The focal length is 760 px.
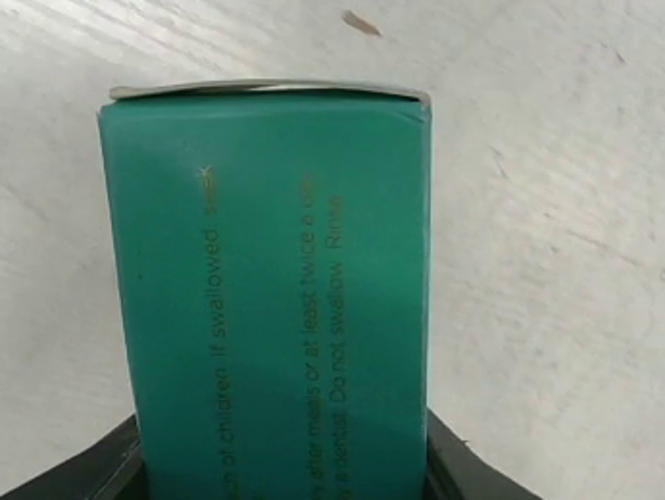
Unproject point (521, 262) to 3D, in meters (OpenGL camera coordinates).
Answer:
(0.065, -0.005, -0.263)

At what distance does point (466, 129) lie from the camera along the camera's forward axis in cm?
24.6

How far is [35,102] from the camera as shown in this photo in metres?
0.21

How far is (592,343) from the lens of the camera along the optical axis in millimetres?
279

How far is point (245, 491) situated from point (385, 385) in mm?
25

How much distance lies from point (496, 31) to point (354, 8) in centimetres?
4.7

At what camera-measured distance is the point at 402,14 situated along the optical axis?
232 millimetres

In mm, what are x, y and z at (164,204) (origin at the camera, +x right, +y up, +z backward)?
(-21, 6, -97)

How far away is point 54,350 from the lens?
0.732ft

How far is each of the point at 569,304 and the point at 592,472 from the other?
0.241 feet

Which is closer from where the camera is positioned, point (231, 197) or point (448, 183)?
point (231, 197)

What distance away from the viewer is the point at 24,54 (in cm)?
20.5

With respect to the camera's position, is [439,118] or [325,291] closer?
[325,291]

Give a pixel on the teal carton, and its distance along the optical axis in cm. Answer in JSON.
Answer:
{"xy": [270, 414], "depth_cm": 10.3}

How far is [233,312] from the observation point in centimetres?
10.0

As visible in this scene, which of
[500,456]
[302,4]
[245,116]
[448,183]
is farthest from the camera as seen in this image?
[500,456]

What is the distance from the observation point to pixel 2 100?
0.674ft

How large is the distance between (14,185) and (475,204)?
0.465 ft
